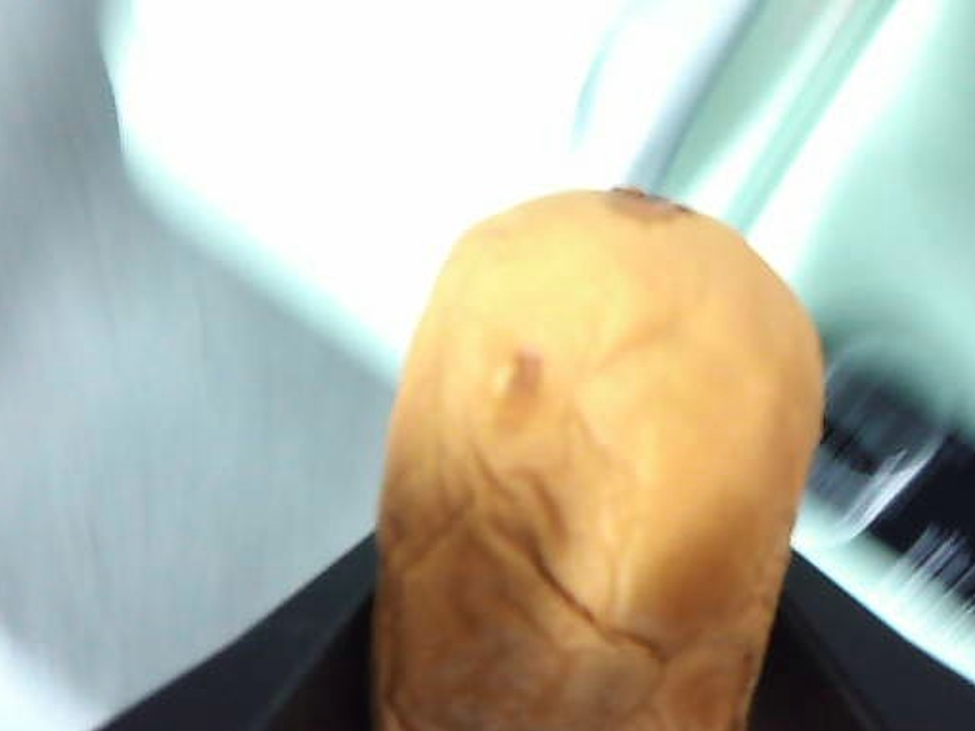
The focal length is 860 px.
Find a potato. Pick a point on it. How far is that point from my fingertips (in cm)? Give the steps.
Where the fingertips would meet: at (566, 541), depth ≈ 12.3 cm
Potato: at (590, 500), depth ≈ 7.5 cm
Forward = object depth - fingertip depth = 7.5 - 12.3 = -4.8 cm
Right of the fingertips ≈ 0.2 cm
Down from the fingertips ≈ -1.5 cm
Total distance = √(forward² + right² + down²) = √((-4.8)² + 0.2² + (-1.5)²) = 5.0 cm
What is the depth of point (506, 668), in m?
0.08
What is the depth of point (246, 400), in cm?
32.1
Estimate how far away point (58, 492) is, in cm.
33.9
